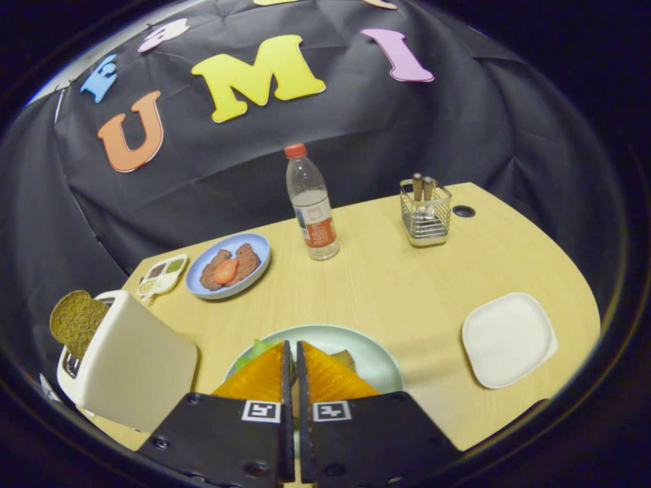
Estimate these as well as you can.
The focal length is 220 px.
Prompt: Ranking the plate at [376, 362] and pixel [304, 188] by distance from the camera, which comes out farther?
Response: pixel [304, 188]

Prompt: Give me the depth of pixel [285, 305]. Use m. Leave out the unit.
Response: 0.333

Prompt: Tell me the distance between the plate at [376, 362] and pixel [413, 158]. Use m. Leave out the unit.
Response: 0.688

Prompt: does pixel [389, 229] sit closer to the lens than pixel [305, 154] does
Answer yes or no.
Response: No.

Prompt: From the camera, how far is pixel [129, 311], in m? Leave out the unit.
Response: 0.154

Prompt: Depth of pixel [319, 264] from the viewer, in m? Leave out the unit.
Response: 0.410

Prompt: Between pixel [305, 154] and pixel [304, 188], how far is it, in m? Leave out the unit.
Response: 0.063

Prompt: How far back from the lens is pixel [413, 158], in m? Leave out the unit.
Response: 0.638

